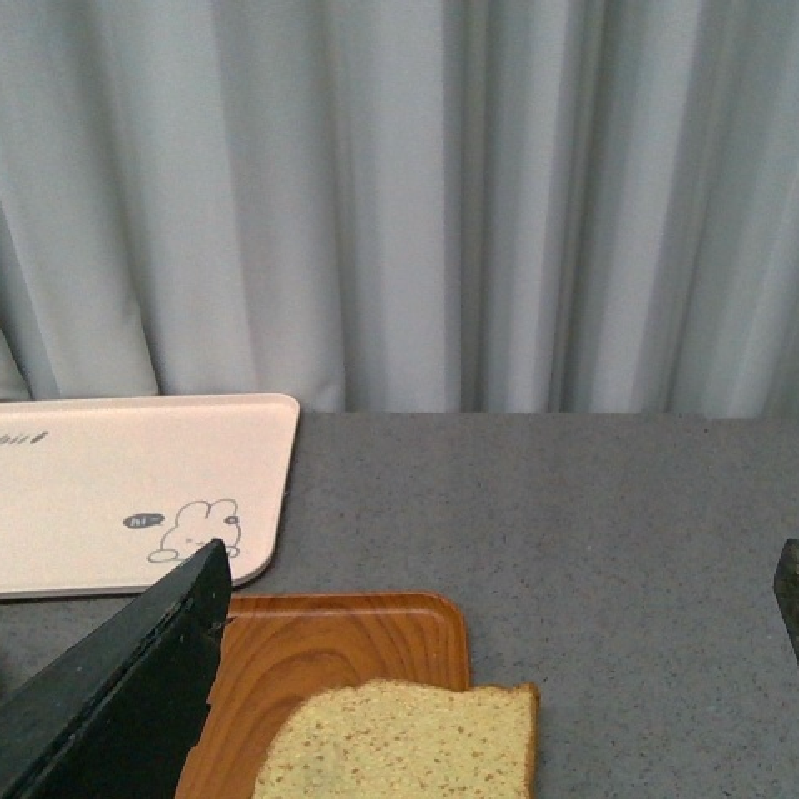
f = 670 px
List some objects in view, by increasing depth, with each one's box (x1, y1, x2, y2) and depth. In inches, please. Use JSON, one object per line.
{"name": "bread slice", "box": [253, 679, 539, 799], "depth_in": 14.0}
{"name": "brown wooden tray", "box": [176, 593, 469, 799], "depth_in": 16.8}

